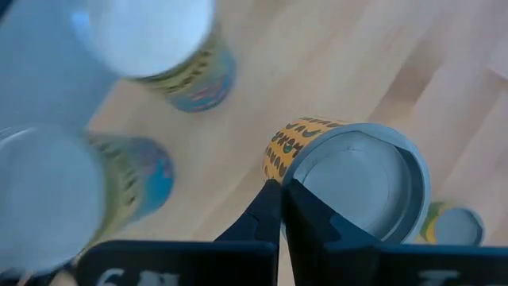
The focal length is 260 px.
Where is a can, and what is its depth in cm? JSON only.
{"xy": [357, 163], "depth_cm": 12.3}
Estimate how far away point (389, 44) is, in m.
0.219
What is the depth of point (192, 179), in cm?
21.8
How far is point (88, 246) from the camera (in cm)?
12.6
